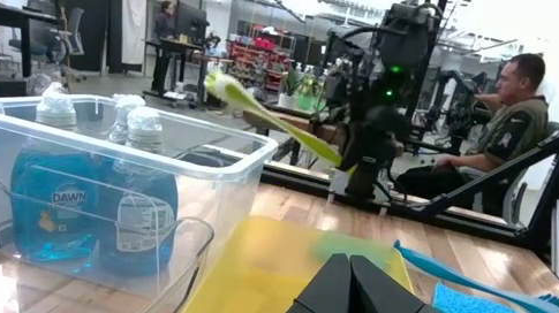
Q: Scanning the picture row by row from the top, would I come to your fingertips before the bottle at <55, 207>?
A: no
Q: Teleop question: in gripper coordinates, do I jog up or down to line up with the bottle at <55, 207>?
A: down
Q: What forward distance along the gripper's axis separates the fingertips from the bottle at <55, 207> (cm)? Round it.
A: 23
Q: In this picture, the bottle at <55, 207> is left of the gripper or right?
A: left
